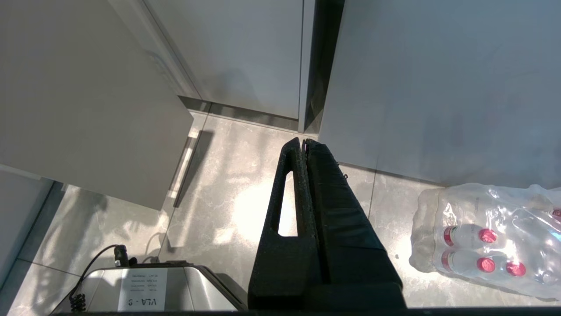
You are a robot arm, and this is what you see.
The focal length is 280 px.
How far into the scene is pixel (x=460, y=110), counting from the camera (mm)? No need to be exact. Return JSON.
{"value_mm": 435}

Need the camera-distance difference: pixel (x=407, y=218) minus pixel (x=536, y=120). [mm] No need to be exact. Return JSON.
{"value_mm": 339}

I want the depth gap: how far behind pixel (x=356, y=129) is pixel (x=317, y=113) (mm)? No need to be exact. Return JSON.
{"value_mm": 174}

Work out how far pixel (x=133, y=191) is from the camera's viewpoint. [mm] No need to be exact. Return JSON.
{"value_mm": 604}

